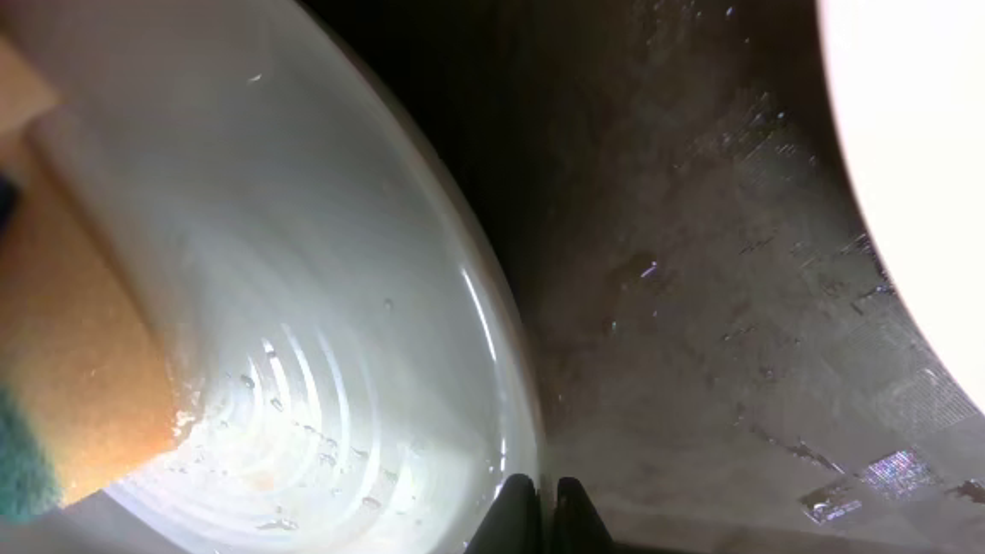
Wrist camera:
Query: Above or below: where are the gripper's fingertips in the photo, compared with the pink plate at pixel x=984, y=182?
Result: Below.
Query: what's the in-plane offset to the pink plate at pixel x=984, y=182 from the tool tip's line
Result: 0.051 m to the right, then 0.057 m up.
